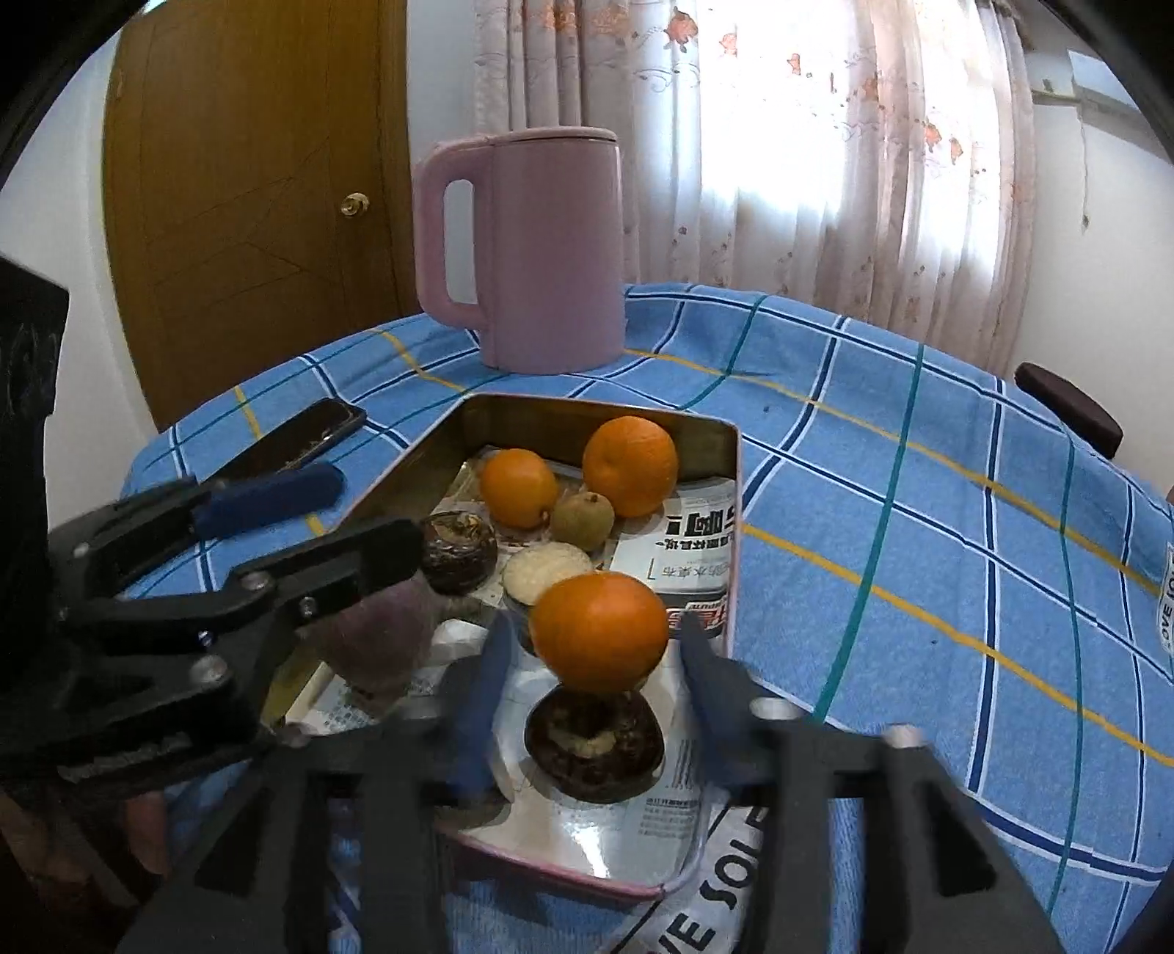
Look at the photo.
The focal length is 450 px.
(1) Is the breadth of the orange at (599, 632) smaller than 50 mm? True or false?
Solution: True.
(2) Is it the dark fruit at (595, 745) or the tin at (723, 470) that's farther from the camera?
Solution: The tin.
